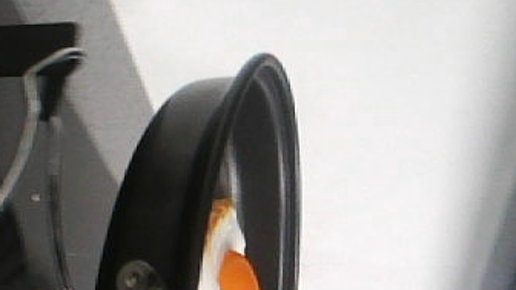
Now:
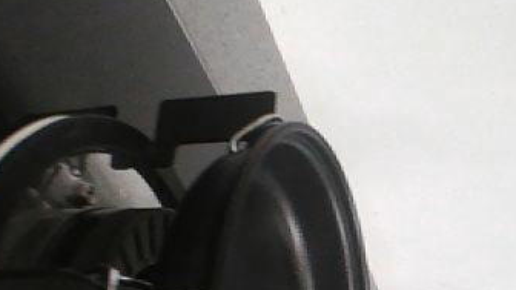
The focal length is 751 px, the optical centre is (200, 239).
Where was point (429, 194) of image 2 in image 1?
hidden
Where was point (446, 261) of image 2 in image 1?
hidden
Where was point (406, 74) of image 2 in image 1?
[236, 27]
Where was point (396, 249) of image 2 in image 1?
hidden
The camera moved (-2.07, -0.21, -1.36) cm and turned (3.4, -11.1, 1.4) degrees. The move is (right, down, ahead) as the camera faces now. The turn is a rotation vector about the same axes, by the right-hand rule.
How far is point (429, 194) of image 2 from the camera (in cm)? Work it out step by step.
Match in image 1: hidden, so can't triangulate
Estimated depth: about 62.0 cm
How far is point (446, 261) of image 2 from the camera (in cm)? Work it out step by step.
Match in image 1: hidden, so can't triangulate
Estimated depth: about 70.9 cm
